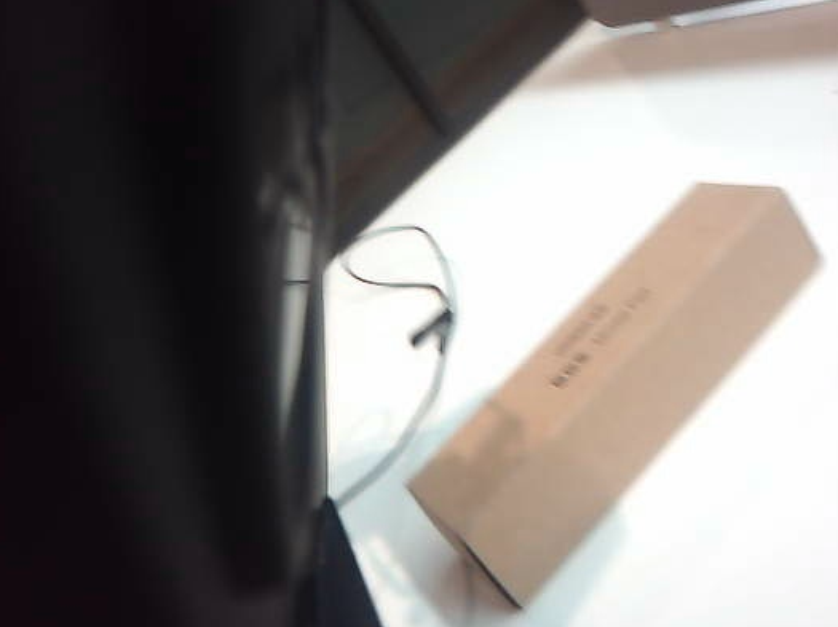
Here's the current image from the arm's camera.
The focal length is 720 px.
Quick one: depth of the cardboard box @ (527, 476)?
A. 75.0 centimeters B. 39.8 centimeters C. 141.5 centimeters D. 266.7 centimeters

B

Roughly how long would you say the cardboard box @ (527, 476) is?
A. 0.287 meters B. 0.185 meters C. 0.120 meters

A

